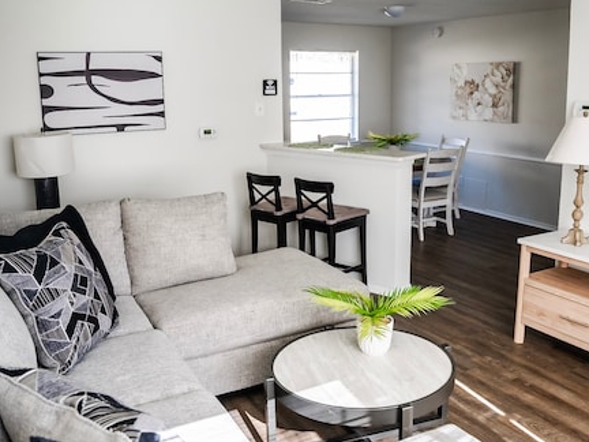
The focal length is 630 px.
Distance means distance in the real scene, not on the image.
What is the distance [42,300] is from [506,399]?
85.5 inches

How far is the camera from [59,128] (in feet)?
14.5

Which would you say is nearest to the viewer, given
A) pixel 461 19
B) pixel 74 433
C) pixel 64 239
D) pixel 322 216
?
pixel 74 433

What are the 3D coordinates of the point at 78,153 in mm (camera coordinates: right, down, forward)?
(-1505, -475, 4533)

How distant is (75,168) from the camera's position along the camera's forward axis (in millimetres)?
4516

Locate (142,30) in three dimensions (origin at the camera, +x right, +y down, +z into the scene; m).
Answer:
(-1.08, -1.36, 4.58)

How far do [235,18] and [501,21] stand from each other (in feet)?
11.4

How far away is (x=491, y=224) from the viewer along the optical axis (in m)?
6.91

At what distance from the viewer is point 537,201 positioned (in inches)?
263

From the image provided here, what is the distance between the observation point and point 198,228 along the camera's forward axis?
3.49m

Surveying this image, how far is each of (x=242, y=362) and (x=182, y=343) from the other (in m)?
0.33

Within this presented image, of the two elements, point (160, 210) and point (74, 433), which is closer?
point (74, 433)

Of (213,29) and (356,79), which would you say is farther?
(356,79)

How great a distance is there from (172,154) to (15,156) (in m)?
1.14

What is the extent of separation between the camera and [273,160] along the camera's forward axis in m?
5.21

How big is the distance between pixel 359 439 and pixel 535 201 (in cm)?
481

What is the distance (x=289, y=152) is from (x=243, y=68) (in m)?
0.75

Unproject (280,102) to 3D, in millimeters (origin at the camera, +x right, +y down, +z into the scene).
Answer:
(-116, -983, 5231)

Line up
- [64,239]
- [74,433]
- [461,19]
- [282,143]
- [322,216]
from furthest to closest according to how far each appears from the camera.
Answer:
[461,19] → [282,143] → [322,216] → [64,239] → [74,433]

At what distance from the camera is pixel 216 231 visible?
3539 millimetres

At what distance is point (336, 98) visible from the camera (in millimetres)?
8496

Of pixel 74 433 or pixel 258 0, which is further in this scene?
pixel 258 0

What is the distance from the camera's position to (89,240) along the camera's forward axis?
307 centimetres
